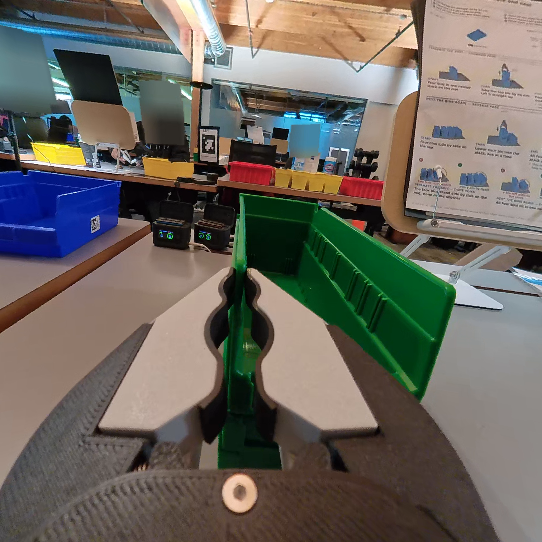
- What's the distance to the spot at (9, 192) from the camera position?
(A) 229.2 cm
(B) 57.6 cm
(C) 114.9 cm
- B
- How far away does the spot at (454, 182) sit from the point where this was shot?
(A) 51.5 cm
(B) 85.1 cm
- A
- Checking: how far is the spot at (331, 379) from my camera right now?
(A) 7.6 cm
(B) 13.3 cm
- A
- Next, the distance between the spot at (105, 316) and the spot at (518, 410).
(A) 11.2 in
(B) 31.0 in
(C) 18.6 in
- C
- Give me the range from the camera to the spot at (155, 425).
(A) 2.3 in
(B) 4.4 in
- A
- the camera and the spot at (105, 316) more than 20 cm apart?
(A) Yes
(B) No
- A
